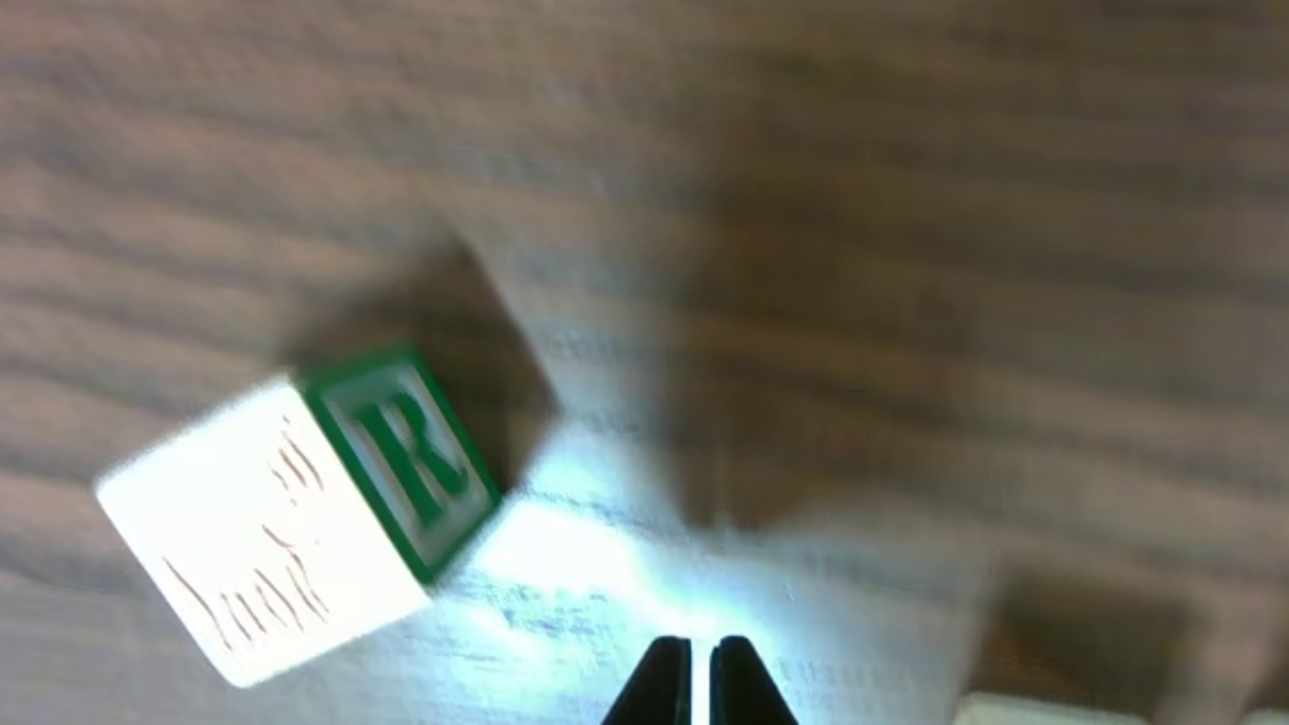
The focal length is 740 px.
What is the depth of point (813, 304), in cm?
10.3
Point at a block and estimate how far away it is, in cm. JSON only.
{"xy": [302, 509], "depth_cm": 8.3}
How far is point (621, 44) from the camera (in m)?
0.097
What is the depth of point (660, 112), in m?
0.098
